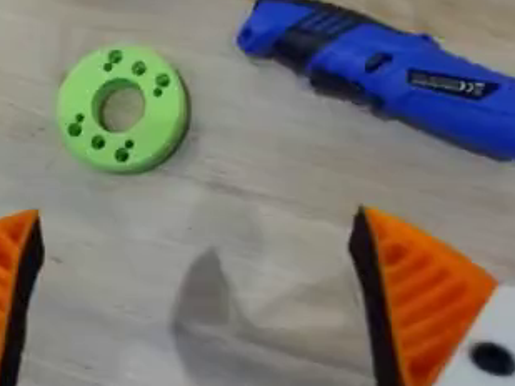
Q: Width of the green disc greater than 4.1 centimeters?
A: Yes
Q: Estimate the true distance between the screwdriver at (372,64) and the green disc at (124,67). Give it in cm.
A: 16.2 centimeters
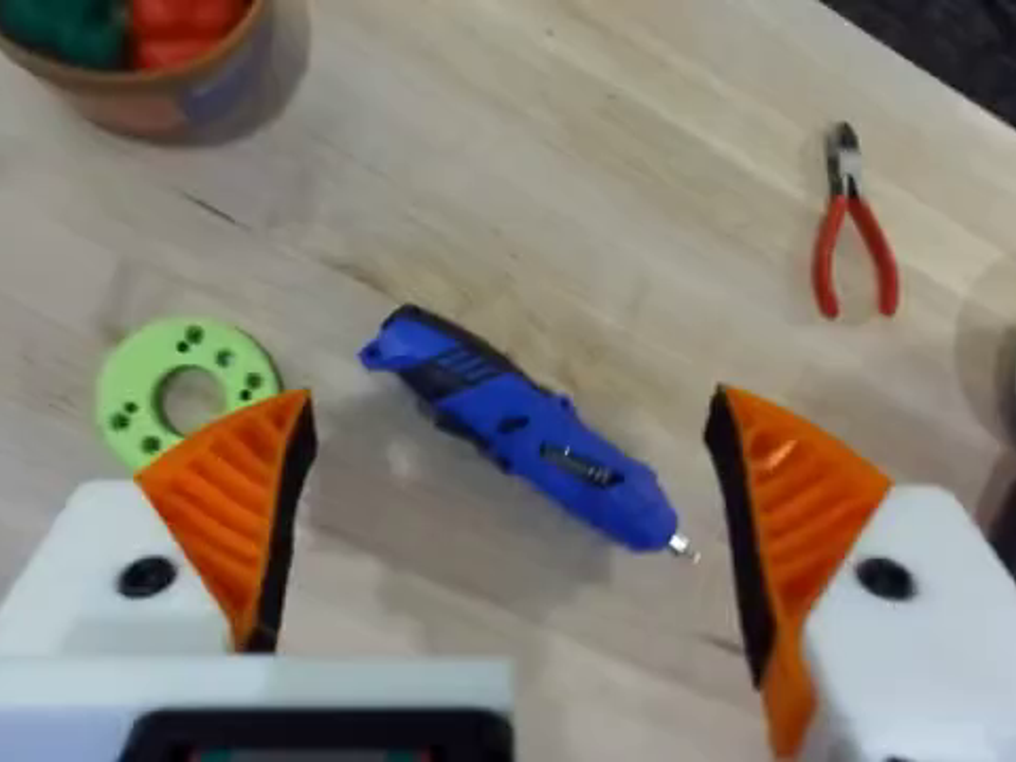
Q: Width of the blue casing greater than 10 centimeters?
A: No
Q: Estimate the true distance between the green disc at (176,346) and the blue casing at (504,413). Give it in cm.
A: 17.5 centimeters
